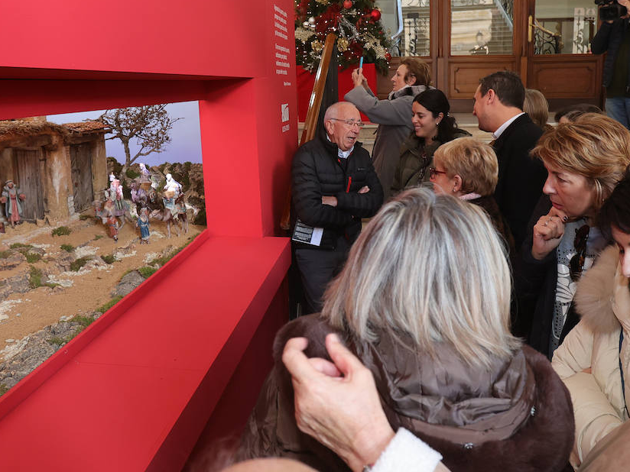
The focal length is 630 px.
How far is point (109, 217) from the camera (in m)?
3.104
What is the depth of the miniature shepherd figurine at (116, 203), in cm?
322.5
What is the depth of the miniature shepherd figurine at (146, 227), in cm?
348.6
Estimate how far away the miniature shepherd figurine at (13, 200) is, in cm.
225.6
